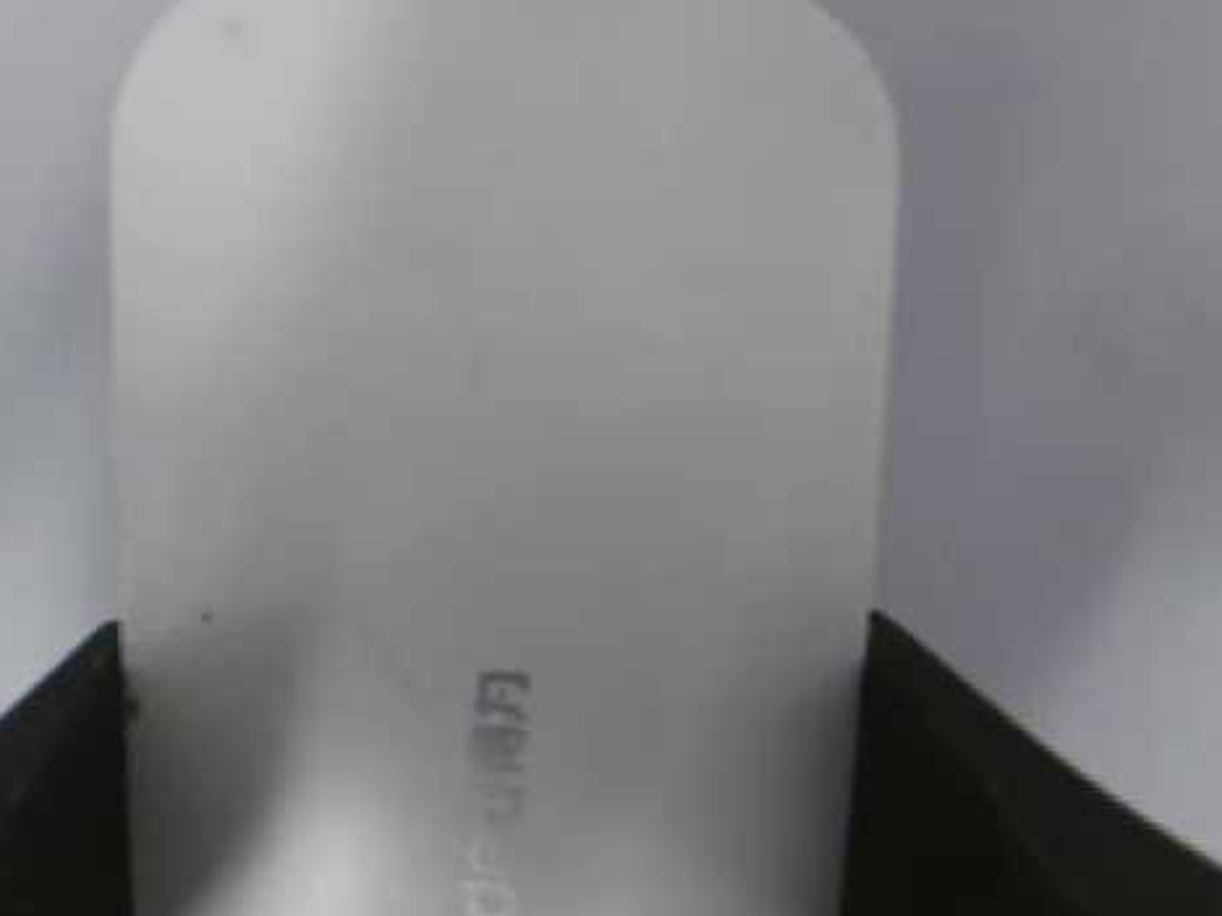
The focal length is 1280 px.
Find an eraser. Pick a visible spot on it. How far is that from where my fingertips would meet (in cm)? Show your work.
Where the fingertips would meet: pixel (488, 700), depth ≈ 12.1 cm
Eraser: pixel (501, 532), depth ≈ 10.2 cm
Ahead = object depth − fingertip depth = 10.2 − 12.1 = -1.9 cm
Right of the fingertips ≈ 0.1 cm
Down from the fingertips ≈ -1.7 cm
Straight-line distance = √(ahead² + right² + down²) = √((-1.9)² + 0.1² + (-1.7)²) = 2.6 cm
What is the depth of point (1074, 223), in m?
0.13
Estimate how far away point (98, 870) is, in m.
0.10
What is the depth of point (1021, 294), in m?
0.14
